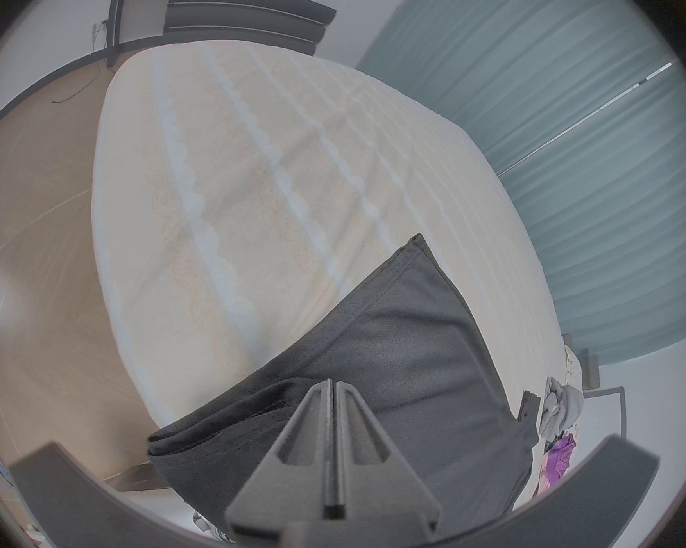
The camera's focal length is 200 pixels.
Point (446, 249) sits 261 mm from the camera.
The camera's distance to point (274, 385) comes out to 105 mm.
From the look of it, point (348, 300) is 155 mm from the camera.
Point (379, 217) and point (278, 339) are 155 mm apart.
